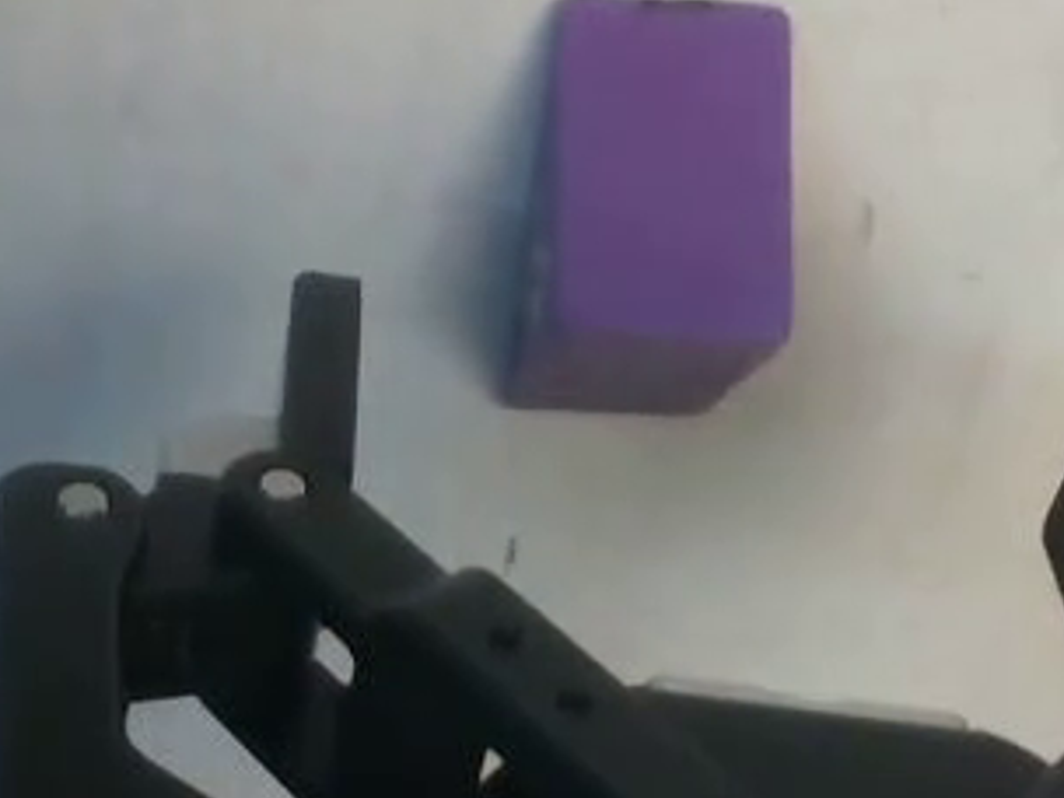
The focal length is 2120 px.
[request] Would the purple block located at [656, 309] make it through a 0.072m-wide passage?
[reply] yes
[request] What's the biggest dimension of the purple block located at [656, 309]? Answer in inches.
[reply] about 2.1in
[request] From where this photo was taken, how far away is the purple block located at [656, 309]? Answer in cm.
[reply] about 24.9cm
